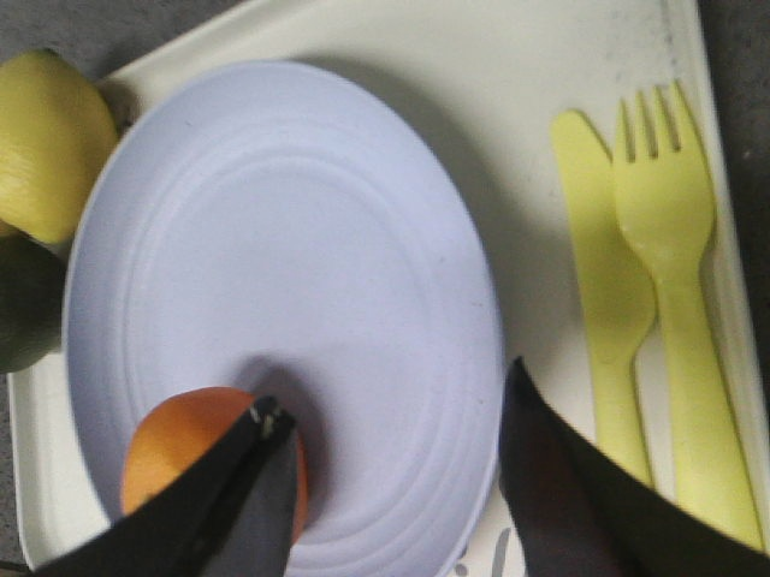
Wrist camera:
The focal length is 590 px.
### For reaching the plate near <271, 225>, does the orange near <181, 429> go up or down in the picture?
Up

### The tray near <479, 75> stays where it is. Does the orange near <181, 429> need to be moved left or right to reach it?
Right

### Gripper to the right of the plate near <271, 225>? Answer yes or no.
Yes

### To get to the plate near <271, 225>, what vertical direction in the photo does the tray near <479, 75> need to move in?
Down

